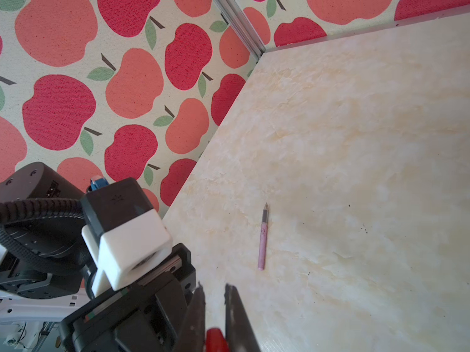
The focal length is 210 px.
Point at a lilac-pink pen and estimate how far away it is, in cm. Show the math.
Location: (264, 216)
Endpoints: (260, 269), (266, 203)
Span in the image = sqrt((266 - 260)^2 + (269 - 203)^2) = 66 px
True span ≈ 12.4 cm
Distance from the camera = focal length * true span / span in the image = 210 * 12.4 / 66 = 39.5 cm
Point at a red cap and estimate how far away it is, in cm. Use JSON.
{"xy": [216, 345], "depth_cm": 6.8}
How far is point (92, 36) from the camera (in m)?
0.530
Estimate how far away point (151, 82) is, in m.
0.633
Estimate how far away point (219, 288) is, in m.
0.437
